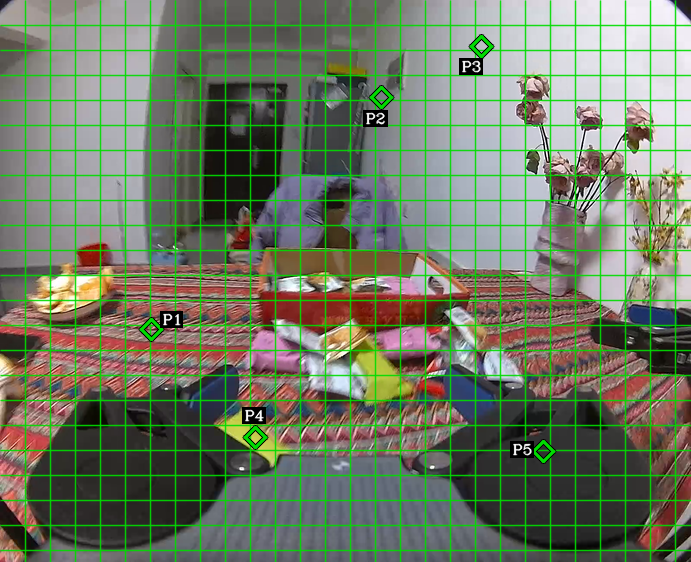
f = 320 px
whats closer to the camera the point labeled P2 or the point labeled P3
The closer one is the point labeled P3.
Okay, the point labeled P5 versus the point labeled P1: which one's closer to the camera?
The point labeled P5 is closer to the camera.
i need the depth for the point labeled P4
It's 25.7 cm away.
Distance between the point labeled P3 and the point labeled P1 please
Straight line: 160.6 cm.
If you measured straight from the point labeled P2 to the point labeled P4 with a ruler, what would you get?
Best guess: 278.6 cm.
